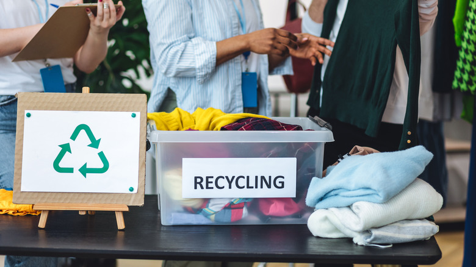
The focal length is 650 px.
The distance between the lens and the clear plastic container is 1.61 metres.
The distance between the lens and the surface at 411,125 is 1.77 metres.
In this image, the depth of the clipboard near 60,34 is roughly 1.92 metres.
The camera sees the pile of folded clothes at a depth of 1.50 metres.
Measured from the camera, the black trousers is 2.14 metres away.
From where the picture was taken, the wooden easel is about 1.60 metres away.
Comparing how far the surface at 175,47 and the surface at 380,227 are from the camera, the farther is the surface at 175,47.
